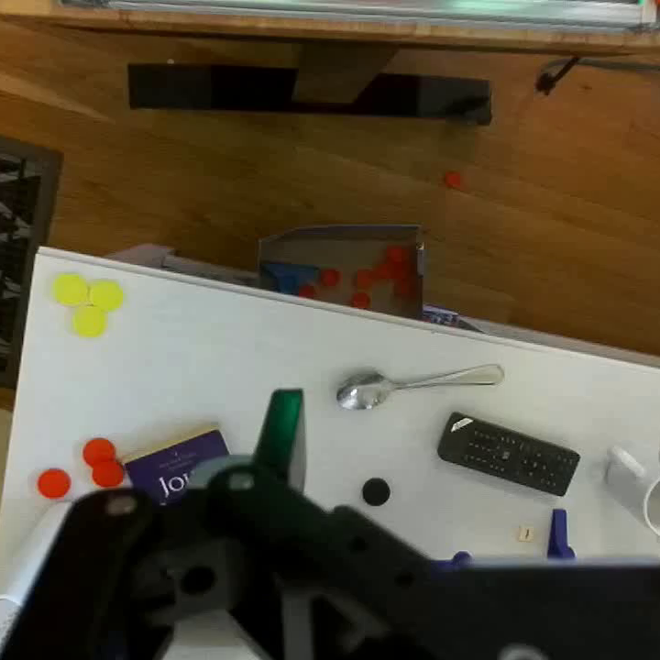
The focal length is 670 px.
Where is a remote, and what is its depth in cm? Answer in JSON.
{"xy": [508, 456], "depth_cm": 75.4}
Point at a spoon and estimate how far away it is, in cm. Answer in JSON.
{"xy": [368, 391], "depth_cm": 71.8}
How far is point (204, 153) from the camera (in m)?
1.331
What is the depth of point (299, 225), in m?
1.388
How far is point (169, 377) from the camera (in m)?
0.712
